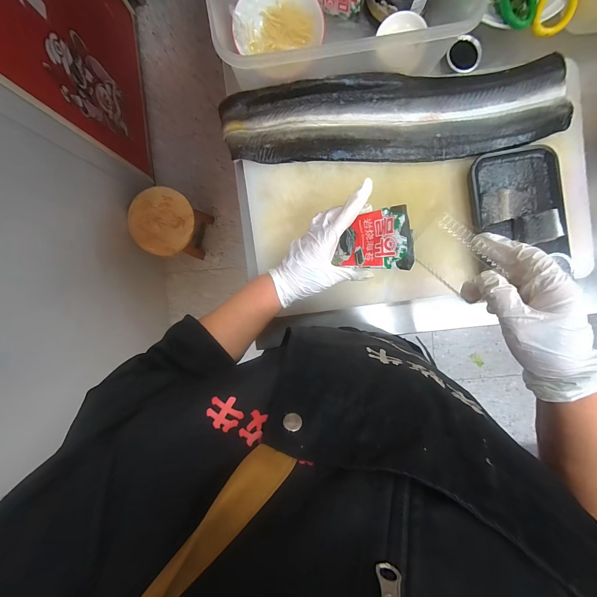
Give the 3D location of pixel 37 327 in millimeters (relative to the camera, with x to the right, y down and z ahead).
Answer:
(-922, 101, 992)

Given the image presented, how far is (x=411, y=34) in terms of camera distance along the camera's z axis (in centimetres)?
35.8

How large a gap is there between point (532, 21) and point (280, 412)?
619 millimetres

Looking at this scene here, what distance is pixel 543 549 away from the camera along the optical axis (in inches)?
5.79

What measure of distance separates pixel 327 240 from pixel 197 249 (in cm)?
101.9

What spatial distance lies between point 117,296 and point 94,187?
0.459 m

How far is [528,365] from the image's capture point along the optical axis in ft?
0.821

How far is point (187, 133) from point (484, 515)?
57.31 inches

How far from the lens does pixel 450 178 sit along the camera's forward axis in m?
0.449

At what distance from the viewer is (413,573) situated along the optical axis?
0.135m

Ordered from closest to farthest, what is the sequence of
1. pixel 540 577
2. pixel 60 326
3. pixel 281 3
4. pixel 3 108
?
pixel 540 577, pixel 281 3, pixel 3 108, pixel 60 326

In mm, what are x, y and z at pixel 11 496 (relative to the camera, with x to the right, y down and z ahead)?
(-190, 131, 186)

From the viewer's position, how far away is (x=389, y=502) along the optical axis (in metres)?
0.161

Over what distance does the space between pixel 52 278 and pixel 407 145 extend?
1160 millimetres

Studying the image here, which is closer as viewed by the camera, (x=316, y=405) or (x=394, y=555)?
(x=394, y=555)

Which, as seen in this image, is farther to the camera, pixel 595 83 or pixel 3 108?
pixel 3 108

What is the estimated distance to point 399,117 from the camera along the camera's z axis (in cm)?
43.8

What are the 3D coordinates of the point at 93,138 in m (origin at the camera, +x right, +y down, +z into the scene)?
(-0.646, -0.505, 0.885)

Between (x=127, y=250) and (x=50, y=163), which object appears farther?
(x=127, y=250)

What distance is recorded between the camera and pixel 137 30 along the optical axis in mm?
1160

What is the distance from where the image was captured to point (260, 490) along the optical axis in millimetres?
156

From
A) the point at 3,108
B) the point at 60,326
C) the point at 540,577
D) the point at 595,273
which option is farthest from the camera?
the point at 60,326

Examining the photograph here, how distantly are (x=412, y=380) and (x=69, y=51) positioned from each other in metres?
1.197
